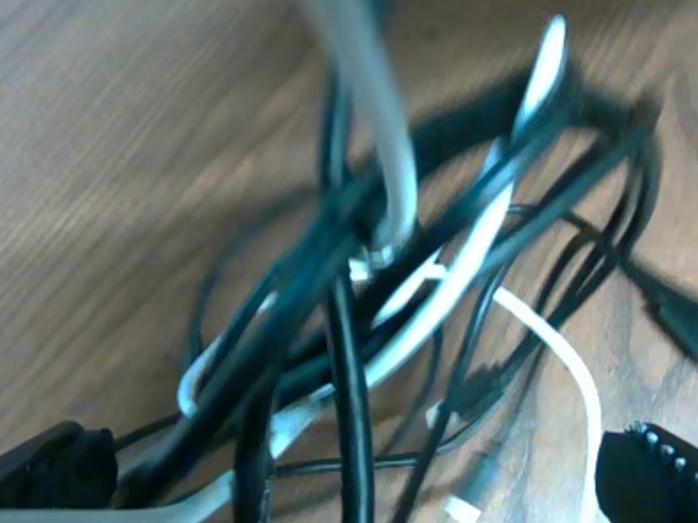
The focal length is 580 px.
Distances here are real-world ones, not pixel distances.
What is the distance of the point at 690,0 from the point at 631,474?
340 mm

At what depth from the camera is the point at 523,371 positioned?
0.874 ft

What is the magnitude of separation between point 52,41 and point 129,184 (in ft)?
0.453

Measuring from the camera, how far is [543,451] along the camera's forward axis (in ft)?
0.829

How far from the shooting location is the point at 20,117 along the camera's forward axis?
0.365 meters

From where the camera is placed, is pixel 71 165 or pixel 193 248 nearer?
pixel 193 248

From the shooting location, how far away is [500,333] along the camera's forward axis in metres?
0.274

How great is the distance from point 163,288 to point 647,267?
246 millimetres

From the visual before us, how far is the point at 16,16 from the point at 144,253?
8.77 inches

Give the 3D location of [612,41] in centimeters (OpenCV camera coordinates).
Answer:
(15.3, -12.8, 32.7)

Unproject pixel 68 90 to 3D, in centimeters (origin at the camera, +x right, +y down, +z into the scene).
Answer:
(-18.0, -11.0, 36.8)

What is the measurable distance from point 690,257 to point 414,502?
0.579ft

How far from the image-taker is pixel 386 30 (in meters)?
0.351

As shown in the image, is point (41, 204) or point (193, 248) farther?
point (41, 204)

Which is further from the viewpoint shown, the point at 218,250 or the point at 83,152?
the point at 83,152

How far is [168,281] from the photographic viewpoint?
0.308m

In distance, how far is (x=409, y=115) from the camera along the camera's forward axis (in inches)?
12.85

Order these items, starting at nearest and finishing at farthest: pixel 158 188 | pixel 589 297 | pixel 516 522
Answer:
pixel 516 522
pixel 589 297
pixel 158 188

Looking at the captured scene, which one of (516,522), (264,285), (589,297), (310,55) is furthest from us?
(310,55)

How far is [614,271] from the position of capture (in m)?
0.278

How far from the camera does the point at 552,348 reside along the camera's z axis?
0.881 feet

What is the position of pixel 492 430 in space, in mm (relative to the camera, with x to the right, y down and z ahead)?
(65, 76, 259)

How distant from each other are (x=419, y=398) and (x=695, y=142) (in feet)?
0.651
